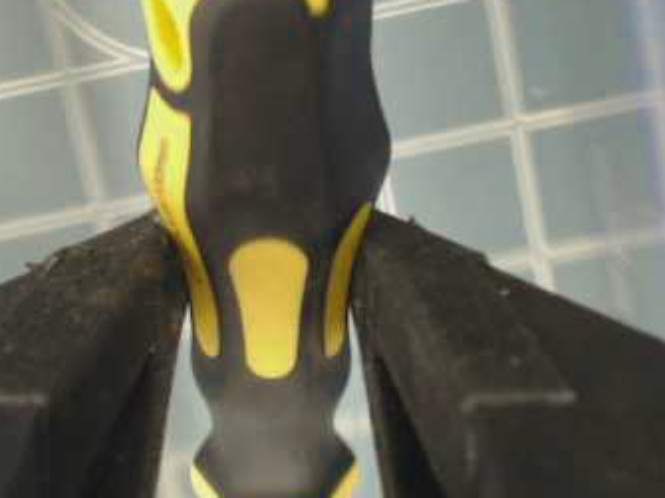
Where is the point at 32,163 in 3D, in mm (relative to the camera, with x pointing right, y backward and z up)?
(-54, -230, 15)

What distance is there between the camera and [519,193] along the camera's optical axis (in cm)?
23.5

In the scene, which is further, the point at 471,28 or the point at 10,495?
the point at 471,28

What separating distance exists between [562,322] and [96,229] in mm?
140

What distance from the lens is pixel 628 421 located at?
88 mm

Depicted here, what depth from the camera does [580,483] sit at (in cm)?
8.1

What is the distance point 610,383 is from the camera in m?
0.095

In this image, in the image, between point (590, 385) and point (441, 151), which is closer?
point (590, 385)

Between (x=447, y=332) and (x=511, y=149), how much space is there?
129 mm

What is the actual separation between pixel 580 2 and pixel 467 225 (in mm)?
44

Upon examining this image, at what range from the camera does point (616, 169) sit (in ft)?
0.771

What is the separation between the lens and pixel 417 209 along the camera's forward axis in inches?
9.29

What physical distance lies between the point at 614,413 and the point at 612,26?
0.149 metres

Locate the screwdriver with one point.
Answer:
(257, 207)

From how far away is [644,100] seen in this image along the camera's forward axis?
0.757ft

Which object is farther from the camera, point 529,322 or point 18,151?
point 18,151

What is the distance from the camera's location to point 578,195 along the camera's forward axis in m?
0.236

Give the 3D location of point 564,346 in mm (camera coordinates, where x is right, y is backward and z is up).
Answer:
(18, -103, -8)
